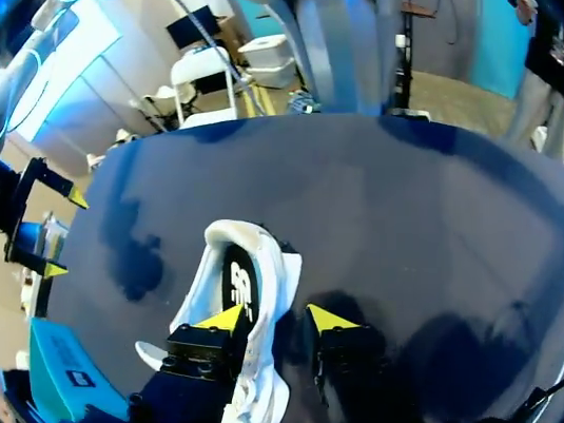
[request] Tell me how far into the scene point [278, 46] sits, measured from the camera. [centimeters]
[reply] 148.9 centimeters
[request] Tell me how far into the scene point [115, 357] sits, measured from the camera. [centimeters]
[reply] 27.4 centimeters
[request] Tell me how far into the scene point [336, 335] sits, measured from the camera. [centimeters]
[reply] 8.2 centimeters
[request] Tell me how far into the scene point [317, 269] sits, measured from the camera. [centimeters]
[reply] 26.8 centimeters
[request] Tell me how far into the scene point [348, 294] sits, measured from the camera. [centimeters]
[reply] 24.2 centimeters
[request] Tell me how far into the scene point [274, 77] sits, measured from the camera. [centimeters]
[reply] 174.8 centimeters
